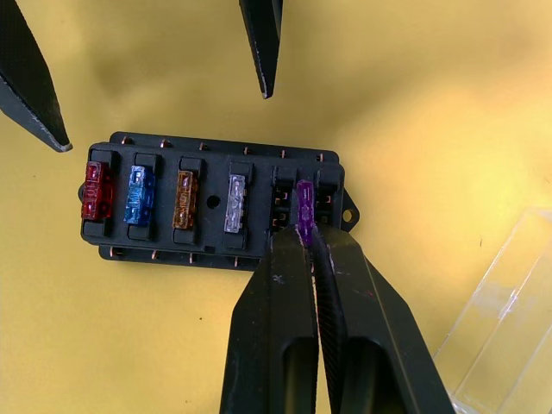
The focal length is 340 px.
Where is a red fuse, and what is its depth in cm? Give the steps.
Pixel: (98, 185)
Opposite edges: (95, 219), (100, 162)
Span in pixels = sqrt((100 - 95)^2 + (219 - 162)^2) = 57 px
Actual span: about 2.0 cm
Depth = focal length * actual span / span in pixels = 340 * 2.0 / 57 = 11.9 cm
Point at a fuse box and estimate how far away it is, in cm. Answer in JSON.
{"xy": [225, 196], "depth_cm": 12.5}
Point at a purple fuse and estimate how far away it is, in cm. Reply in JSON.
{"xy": [305, 189], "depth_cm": 10.9}
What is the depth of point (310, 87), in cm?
15.0
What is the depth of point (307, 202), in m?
0.106
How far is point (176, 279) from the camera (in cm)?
14.4
